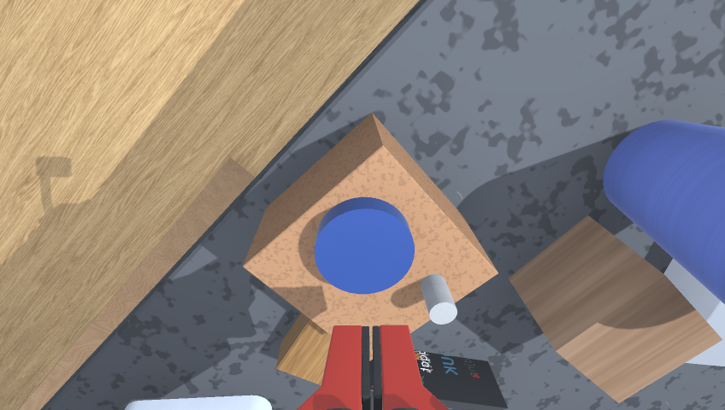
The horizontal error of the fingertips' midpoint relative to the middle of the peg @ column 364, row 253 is 0.013 m.
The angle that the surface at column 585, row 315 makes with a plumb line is 0 deg.
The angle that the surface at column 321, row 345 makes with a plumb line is 90 deg.
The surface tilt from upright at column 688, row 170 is 6 deg.
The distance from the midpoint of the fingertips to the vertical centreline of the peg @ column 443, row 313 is 0.031 m.
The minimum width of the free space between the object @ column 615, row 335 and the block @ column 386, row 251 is 0.056 m.
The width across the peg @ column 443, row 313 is 0.011 m.
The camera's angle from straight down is 26 deg.
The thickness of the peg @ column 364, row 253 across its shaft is 0.038 m.
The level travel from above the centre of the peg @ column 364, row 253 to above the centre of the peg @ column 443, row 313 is 0.038 m.
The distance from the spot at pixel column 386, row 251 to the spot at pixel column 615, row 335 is 0.125 m.
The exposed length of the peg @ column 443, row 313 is 0.018 m.
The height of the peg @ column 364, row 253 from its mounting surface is 0.010 m.
